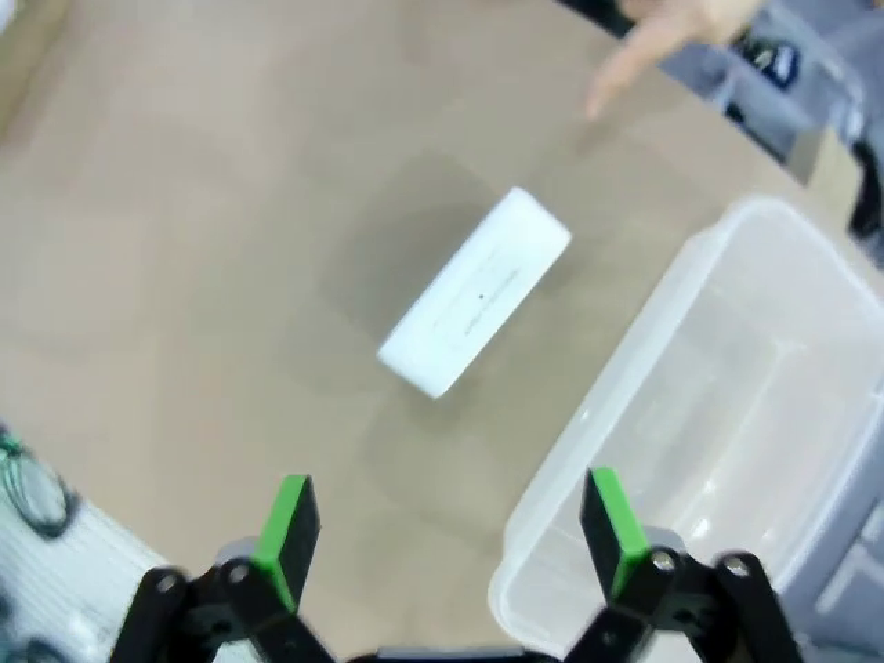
**Verify: width of the bare clock > 1 inch? Yes or no?**
yes

**The bare clock length? Measure in inches. Leave out the unit.**
5.3

